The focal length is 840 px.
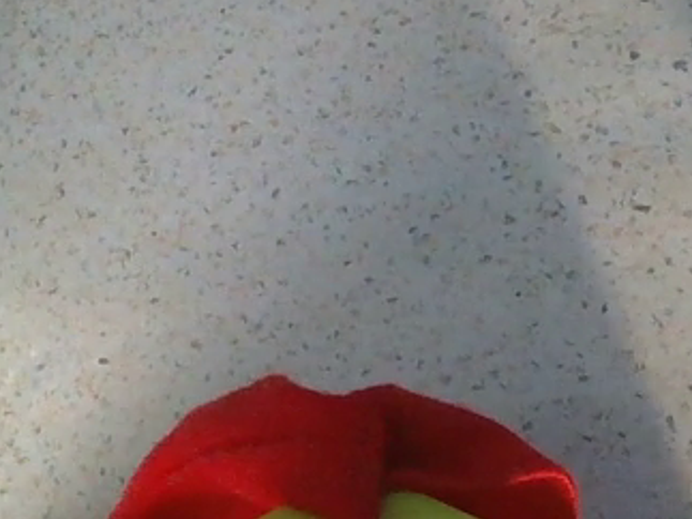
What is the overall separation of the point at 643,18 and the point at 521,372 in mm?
118

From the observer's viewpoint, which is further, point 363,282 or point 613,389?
point 363,282

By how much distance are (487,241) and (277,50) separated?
108mm

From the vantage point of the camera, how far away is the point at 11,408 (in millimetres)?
326

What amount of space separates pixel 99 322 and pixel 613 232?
0.617 feet

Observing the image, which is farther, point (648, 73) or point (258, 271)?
point (258, 271)

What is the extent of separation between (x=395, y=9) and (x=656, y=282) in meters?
0.13

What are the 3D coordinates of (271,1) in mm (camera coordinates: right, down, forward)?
(-28, -98, 314)

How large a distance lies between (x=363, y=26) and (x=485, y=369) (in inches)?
5.05

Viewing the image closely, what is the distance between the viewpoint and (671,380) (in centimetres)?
24.2

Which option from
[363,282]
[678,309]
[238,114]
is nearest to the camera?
[678,309]

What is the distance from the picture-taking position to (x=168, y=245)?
31.2 cm

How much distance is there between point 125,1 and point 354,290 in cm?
15.9

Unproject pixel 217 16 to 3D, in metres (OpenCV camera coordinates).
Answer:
(-0.050, -0.094, 0.322)

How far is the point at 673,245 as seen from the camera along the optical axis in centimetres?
24.8

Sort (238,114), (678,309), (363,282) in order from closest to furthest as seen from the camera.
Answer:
(678,309)
(363,282)
(238,114)

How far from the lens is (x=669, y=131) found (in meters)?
0.25

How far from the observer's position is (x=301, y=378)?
0.933 ft

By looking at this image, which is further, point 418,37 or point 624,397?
point 418,37

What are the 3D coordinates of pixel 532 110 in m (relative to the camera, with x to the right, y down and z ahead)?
(0.061, -0.049, 0.270)

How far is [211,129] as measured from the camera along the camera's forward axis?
31.4 centimetres

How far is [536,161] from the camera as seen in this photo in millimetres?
267

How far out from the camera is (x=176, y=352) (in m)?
0.30
